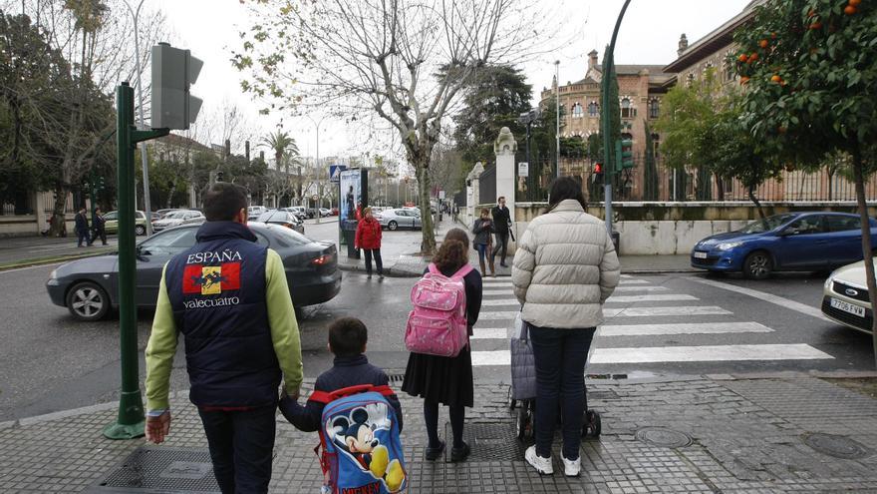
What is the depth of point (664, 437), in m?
4.207
